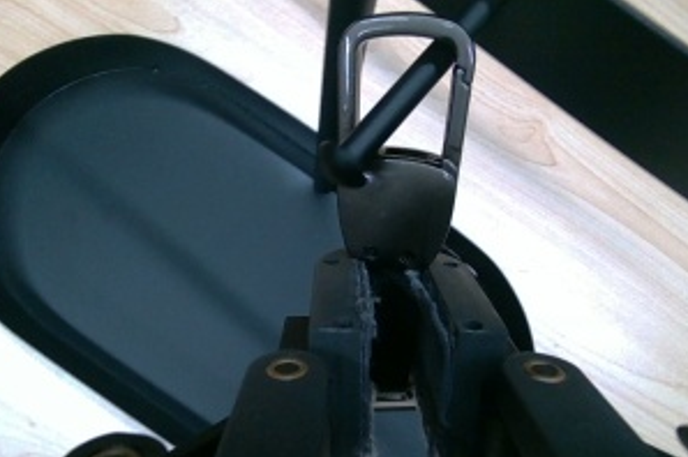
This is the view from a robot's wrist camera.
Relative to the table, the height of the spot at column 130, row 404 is 0.0in.
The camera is 10.3in above the table.
